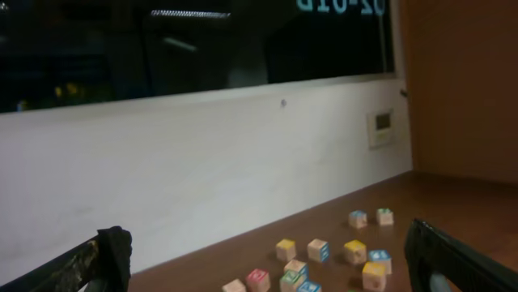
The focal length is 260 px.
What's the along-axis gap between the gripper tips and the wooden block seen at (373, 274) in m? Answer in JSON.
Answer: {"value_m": 0.229}
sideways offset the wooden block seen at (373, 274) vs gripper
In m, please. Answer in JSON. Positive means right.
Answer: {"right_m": 0.192}
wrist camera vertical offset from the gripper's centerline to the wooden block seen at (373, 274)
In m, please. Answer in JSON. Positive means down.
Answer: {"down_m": 0.313}
